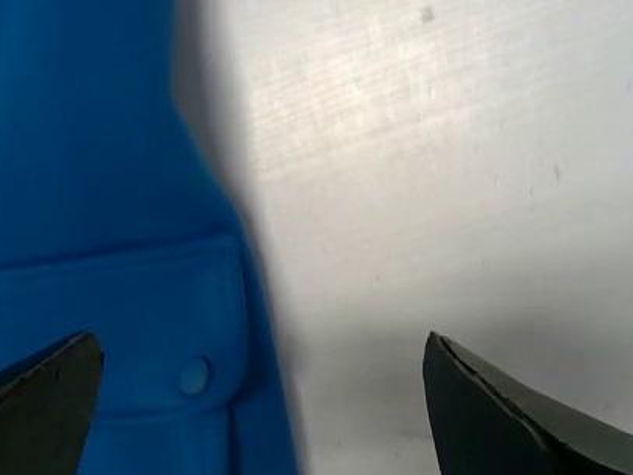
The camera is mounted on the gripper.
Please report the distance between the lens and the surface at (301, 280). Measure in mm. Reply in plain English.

Roughly 249 mm from the viewpoint.

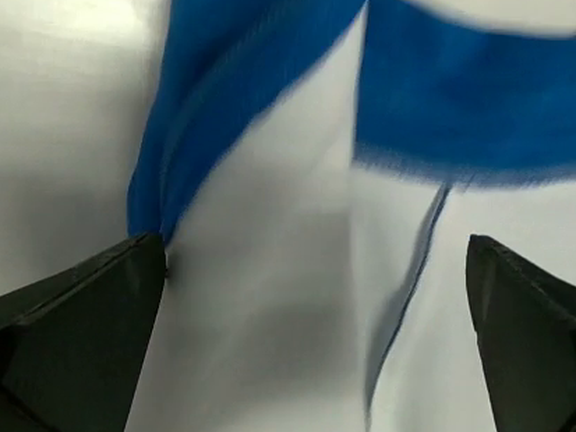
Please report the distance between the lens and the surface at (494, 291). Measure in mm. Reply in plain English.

Roughly 120 mm from the viewpoint.

